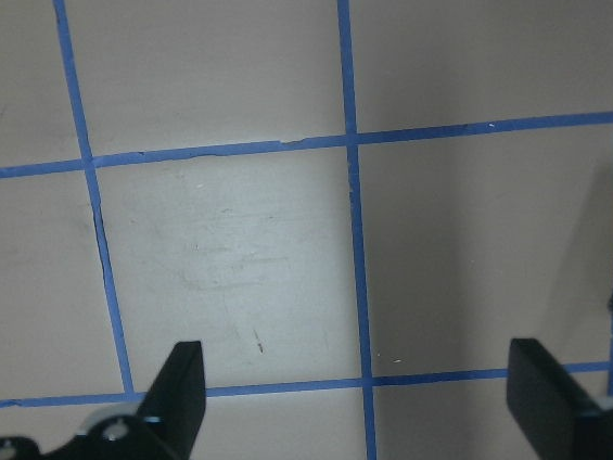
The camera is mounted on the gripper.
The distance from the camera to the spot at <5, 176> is 18.4 inches.
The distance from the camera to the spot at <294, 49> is 16.9 inches.
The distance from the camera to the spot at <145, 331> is 19.6 inches.
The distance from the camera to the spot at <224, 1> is 16.7 inches.
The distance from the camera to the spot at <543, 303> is 18.6 inches.
